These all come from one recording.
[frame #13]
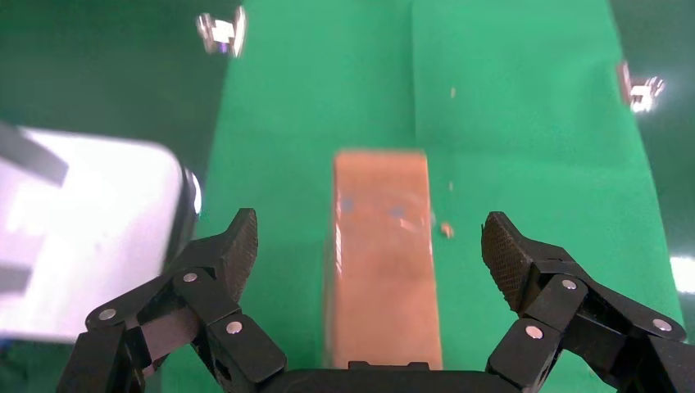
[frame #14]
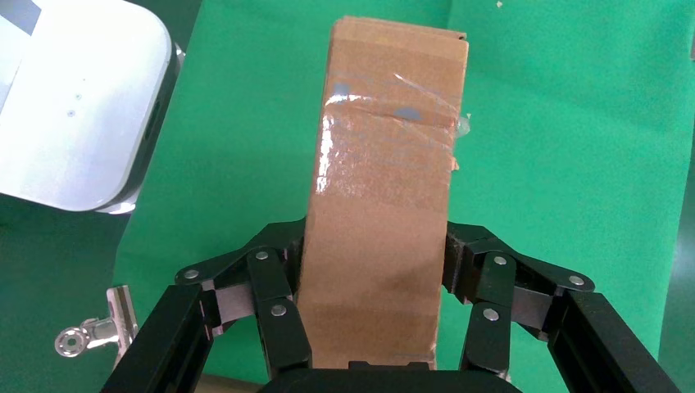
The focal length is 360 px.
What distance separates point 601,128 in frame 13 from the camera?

503 millimetres

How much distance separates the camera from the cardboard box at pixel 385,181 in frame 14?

126 millimetres

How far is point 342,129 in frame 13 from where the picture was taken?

491 millimetres

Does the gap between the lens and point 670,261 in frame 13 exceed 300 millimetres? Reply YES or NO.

YES

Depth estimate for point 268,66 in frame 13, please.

527 millimetres

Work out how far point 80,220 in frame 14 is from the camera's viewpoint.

395 millimetres

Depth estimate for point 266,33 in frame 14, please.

384 millimetres

